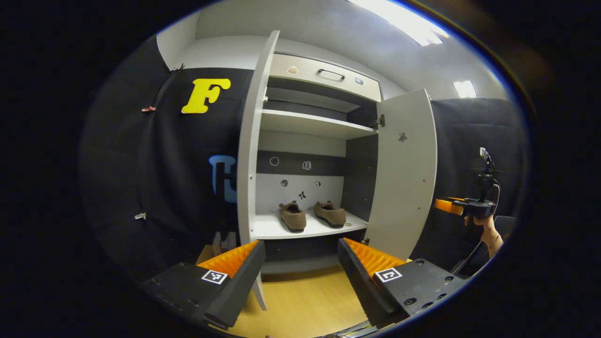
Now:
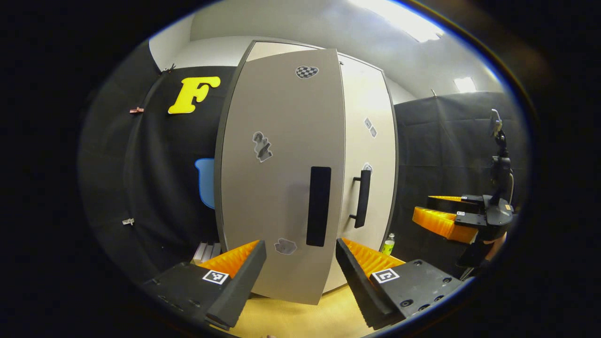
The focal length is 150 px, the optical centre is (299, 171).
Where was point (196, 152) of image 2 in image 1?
[209, 149]
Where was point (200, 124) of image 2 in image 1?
[213, 123]
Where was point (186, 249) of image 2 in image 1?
[200, 239]
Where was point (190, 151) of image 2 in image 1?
[204, 149]
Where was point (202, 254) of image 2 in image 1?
[219, 240]
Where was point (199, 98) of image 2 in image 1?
[211, 99]
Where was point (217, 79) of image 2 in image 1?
[227, 81]
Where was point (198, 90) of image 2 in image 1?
[210, 91]
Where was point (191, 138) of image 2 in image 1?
[205, 137]
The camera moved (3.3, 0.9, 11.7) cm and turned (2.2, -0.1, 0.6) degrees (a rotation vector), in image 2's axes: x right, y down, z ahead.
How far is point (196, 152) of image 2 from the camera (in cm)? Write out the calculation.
In image 1: (209, 149)
Lens distortion: too large to triangulate
Estimated depth ≈ 73.1 cm
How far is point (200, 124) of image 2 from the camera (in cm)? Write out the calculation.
In image 1: (213, 123)
Lens distortion: too large to triangulate
Estimated depth ≈ 72.6 cm
